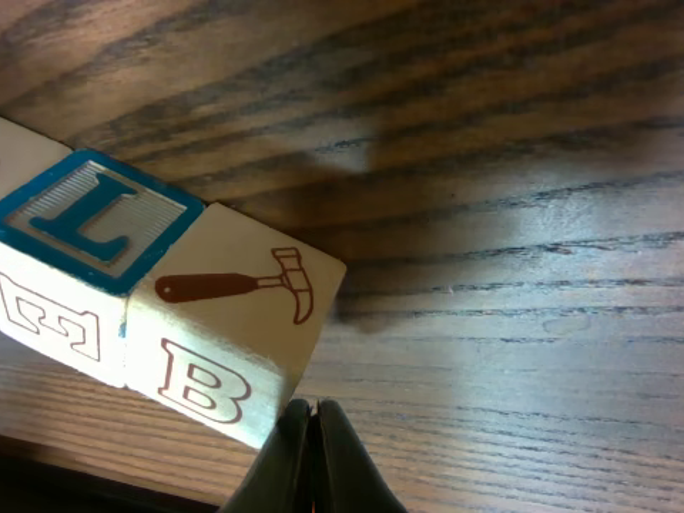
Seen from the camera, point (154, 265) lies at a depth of 8 cm.
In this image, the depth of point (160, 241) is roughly 8 cm.
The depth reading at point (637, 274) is 8 cm.
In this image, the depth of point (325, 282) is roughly 9 cm.
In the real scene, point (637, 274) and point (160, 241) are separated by 8 cm, point to point.
